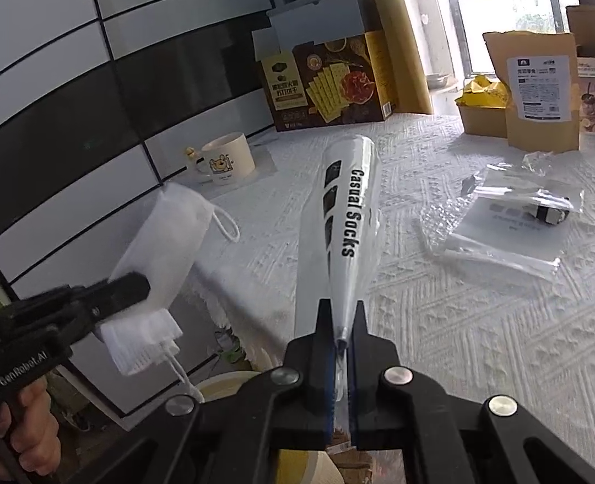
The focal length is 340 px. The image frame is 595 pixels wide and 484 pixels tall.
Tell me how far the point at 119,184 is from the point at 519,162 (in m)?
0.889

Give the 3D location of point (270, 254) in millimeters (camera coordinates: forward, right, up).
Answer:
(404, -32, -15)

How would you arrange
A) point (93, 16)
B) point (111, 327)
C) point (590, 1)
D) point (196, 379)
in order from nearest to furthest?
point (111, 327)
point (590, 1)
point (93, 16)
point (196, 379)

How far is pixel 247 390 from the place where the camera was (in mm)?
77

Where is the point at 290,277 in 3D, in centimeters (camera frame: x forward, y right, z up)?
(35.3, -0.8, -3.7)

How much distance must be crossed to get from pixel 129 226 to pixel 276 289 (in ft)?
2.226

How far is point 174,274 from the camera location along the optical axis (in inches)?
8.24

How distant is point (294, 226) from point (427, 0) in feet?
7.344

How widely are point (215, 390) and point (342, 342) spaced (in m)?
0.400

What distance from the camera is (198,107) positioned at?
2.895 feet

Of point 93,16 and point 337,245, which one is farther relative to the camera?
point 93,16

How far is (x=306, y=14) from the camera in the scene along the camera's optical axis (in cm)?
75.4

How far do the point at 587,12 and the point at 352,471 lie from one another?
871 millimetres

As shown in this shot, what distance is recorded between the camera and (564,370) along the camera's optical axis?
6.06 inches

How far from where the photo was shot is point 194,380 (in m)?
1.095

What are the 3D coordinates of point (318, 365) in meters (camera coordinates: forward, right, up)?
(0.085, 0.005, -0.033)

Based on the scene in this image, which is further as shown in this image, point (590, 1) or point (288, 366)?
point (590, 1)

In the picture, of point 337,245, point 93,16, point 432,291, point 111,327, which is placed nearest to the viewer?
point 337,245

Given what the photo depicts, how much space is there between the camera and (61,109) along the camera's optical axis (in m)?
0.656

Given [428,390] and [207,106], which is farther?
[207,106]

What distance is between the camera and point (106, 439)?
1019 mm

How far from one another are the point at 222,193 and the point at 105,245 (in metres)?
0.441

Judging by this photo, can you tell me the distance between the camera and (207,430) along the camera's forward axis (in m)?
0.069
